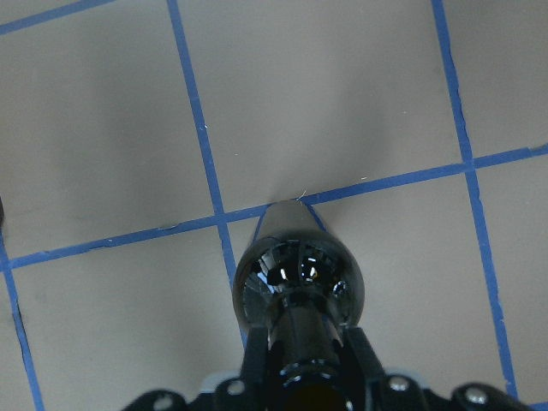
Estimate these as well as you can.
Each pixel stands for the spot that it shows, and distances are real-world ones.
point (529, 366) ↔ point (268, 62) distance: 0.382 m
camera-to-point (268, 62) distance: 0.381 m
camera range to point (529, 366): 0.372 m
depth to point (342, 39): 0.373 m
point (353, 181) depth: 0.379 m
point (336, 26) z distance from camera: 0.373 m
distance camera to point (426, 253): 0.376 m
